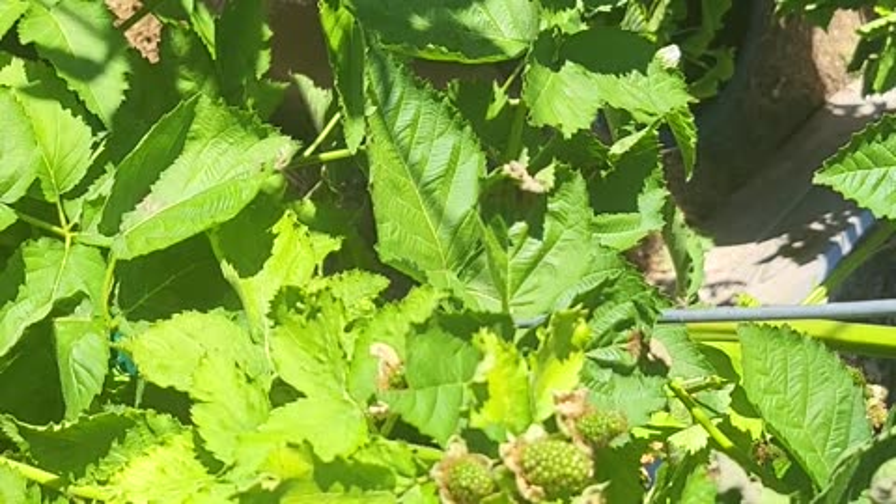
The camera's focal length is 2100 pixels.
width (the drooping leaf seen at column 420, row 174):
3 cm
the unripe green blackberry seen at column 557, row 467 breadth:
2 cm
